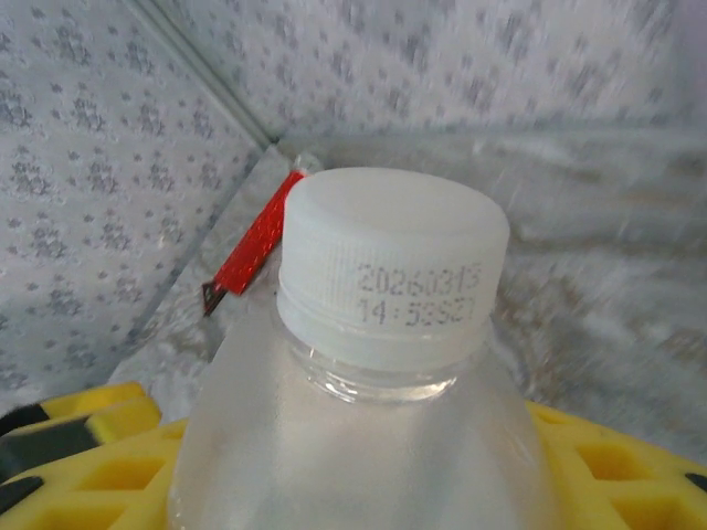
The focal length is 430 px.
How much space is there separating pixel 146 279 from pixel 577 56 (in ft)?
2.152

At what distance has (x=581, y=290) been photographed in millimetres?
355

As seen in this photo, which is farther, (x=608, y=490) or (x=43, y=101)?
(x=43, y=101)

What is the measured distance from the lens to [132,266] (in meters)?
0.670

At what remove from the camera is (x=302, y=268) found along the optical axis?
0.068 metres

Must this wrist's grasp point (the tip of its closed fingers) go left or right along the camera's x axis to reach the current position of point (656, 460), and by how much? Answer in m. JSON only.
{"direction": "right", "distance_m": 0.045}

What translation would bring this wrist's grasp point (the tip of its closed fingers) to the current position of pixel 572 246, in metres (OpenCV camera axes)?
(0.192, -0.052, 0.286)

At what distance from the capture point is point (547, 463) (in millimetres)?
66

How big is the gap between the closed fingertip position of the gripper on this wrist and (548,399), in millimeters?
279

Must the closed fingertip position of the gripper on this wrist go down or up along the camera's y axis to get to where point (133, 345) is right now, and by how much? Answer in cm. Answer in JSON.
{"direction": "down", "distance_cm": 8.3}

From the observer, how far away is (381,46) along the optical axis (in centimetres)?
50.9

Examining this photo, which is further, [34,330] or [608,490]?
[34,330]

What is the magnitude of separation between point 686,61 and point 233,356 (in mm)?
462

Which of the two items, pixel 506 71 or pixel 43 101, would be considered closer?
pixel 506 71

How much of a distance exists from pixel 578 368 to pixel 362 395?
0.312m

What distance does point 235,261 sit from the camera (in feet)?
1.833

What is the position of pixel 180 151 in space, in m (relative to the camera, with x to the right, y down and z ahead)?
(-0.284, -0.185, 0.699)

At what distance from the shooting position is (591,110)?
0.449 m

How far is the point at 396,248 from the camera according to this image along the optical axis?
0.063 meters

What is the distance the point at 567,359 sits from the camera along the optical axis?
1.091ft

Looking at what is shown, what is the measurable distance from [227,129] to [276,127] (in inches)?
3.41

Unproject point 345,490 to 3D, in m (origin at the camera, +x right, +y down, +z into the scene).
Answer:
(-0.001, 0.030, 0.058)

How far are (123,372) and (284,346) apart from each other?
0.636 m

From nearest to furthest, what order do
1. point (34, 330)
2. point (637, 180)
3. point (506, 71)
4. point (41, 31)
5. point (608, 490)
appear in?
point (608, 490)
point (637, 180)
point (506, 71)
point (41, 31)
point (34, 330)

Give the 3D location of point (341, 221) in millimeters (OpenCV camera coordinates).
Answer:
(-2, -7, 66)

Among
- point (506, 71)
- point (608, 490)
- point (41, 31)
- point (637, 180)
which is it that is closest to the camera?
point (608, 490)

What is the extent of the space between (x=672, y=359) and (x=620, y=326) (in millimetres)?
39
